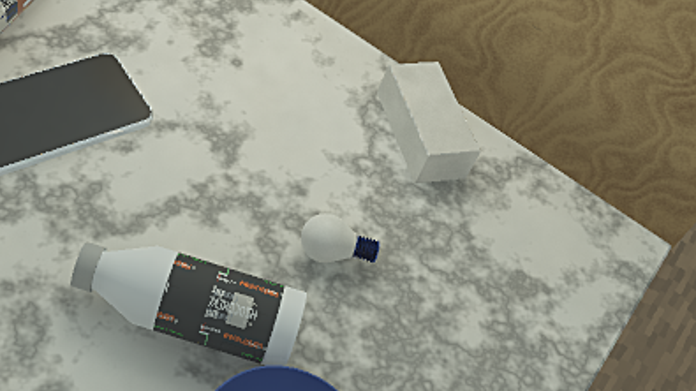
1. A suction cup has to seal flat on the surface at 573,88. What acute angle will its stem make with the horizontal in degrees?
roughly 0°
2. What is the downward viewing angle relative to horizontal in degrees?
roughly 50°
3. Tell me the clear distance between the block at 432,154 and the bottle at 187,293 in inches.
roughly 6.3 inches
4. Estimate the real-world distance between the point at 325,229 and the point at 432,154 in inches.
roughly 4.6 inches
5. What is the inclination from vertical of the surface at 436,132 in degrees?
roughly 90°
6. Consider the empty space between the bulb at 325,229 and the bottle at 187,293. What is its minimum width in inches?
roughly 1.7 inches
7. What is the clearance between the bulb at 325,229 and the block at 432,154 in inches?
roughly 3.2 inches
